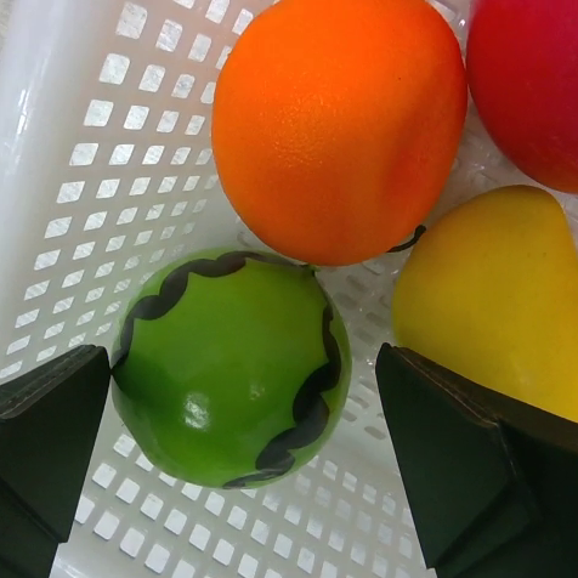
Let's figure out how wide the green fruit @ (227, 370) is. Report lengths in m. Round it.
Approx. 0.07m
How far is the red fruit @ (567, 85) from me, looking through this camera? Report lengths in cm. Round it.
Approx. 10cm
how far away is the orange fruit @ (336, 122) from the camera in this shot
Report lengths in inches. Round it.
Approx. 4in
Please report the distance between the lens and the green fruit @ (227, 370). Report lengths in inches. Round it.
Approx. 5in
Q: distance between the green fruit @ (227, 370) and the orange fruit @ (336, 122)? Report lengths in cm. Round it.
Approx. 7cm
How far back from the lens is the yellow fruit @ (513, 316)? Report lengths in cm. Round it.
Approx. 13cm
